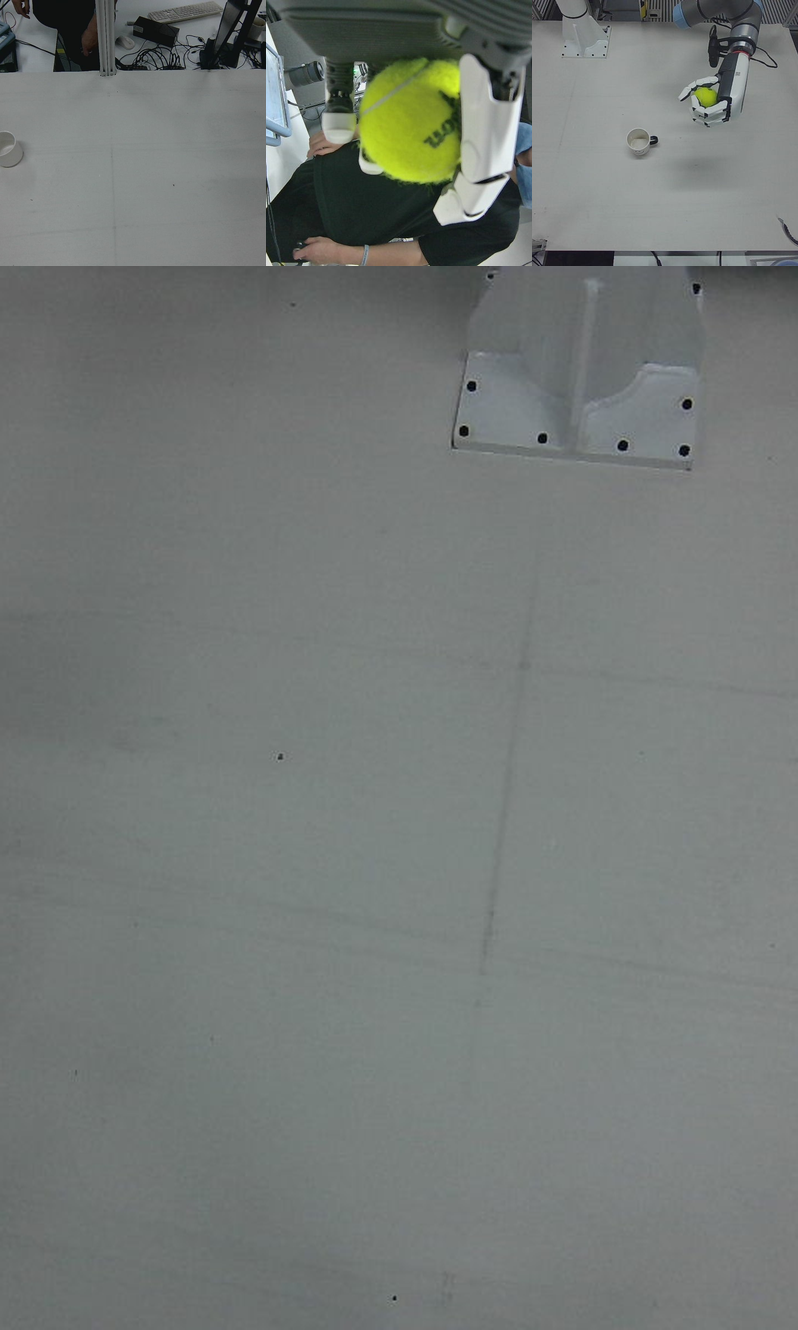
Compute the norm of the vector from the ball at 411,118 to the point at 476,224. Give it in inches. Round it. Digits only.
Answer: 31
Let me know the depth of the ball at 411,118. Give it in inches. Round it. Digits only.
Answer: 4
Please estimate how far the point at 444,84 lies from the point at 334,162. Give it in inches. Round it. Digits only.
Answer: 31
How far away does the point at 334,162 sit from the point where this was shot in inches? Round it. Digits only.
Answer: 33
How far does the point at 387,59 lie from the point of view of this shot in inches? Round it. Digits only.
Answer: 4
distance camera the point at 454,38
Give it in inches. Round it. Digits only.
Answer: 3
